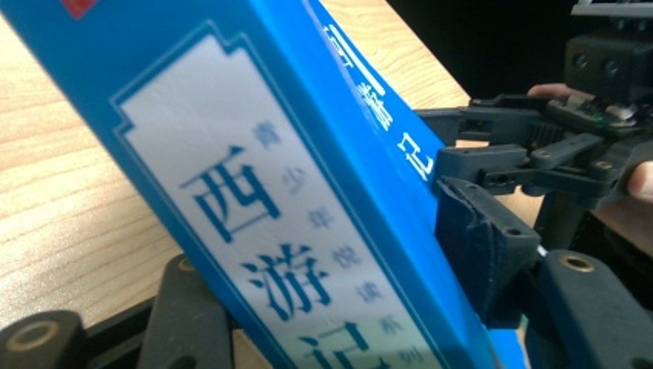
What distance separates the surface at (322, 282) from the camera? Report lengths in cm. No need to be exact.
About 6 cm.
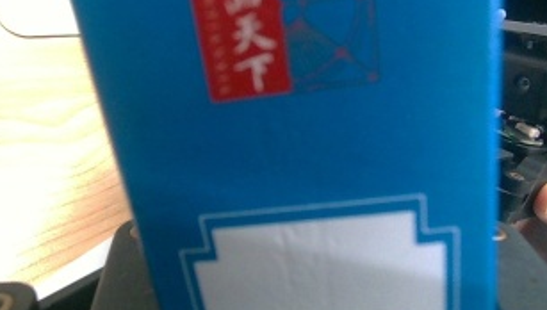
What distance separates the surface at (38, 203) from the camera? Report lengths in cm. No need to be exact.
About 16 cm.
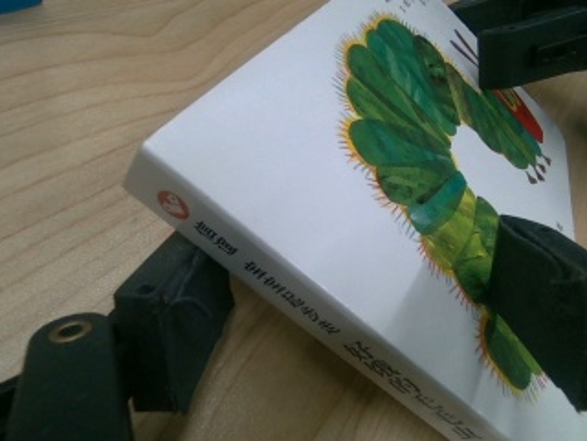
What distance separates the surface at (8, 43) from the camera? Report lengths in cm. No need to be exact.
About 13 cm.
